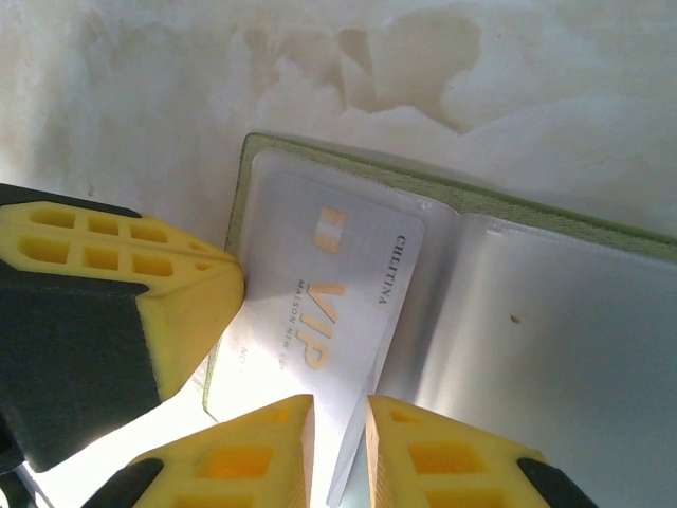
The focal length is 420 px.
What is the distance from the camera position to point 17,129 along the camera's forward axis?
21.9 centimetres

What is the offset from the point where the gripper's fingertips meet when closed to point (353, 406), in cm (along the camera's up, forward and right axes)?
(-0.7, 2.4, 0.4)

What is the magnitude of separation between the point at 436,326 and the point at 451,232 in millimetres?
25

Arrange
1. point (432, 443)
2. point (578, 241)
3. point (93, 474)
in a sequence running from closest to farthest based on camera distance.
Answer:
point (432, 443)
point (578, 241)
point (93, 474)

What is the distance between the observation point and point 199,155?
0.492 ft

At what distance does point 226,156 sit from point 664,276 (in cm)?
12.6

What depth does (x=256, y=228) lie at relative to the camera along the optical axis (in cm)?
13.9

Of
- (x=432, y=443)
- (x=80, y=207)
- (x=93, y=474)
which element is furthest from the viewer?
(x=93, y=474)

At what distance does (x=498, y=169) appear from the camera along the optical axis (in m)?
0.10

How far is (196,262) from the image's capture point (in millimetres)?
118

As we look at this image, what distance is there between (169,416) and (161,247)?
3.70 inches

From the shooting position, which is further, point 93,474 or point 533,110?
point 93,474

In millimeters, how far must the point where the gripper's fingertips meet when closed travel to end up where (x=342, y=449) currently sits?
36

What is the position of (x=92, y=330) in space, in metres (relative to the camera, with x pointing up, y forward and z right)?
(-0.016, 0.092, -0.055)

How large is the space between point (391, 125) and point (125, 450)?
0.636 feet

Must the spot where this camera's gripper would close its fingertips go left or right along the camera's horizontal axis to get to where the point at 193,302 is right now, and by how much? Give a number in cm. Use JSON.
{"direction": "left", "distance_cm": 3.9}

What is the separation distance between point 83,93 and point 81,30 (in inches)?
1.04

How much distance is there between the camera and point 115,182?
0.585 feet

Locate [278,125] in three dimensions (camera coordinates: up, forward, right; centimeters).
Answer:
(4.2, 13.0, -1.9)

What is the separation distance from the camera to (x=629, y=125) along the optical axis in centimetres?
8.4

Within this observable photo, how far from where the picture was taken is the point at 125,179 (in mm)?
175

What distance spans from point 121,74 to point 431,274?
150 mm

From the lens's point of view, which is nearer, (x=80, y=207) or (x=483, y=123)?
(x=483, y=123)

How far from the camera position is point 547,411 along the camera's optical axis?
98mm

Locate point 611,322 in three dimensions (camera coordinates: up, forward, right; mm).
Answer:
(-14, 89, 59)

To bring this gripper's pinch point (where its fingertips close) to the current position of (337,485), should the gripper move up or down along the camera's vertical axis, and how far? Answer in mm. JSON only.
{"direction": "down", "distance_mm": 33}

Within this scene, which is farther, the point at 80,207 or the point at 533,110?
the point at 80,207
